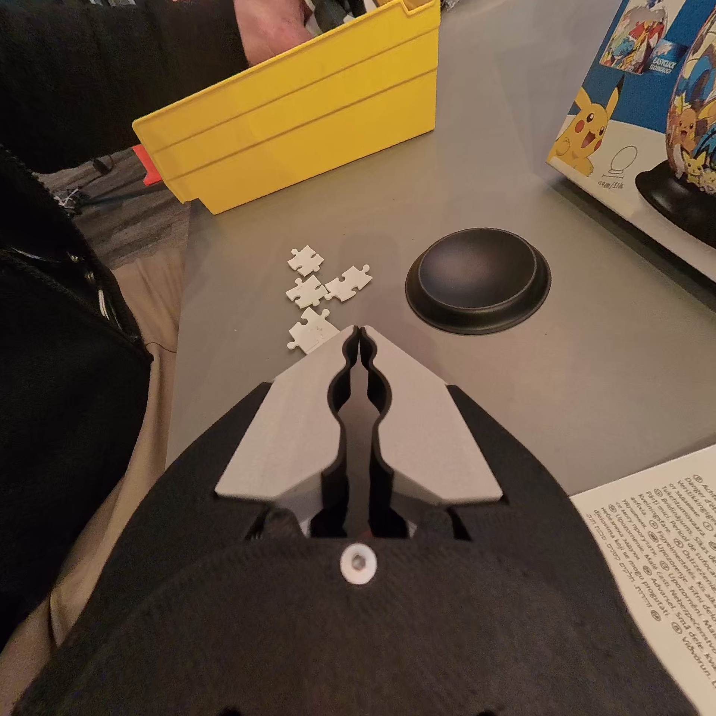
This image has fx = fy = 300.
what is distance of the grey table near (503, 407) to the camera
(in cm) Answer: around 15.8 cm
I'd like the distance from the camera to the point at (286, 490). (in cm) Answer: around 6.5 cm
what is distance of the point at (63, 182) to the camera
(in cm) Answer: around 283.2 cm
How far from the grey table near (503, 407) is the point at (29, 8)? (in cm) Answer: around 51.4 cm
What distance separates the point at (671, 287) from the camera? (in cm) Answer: around 16.5 cm
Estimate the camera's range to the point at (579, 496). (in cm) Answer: around 13.1 cm
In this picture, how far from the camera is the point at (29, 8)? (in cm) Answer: around 26.8 cm
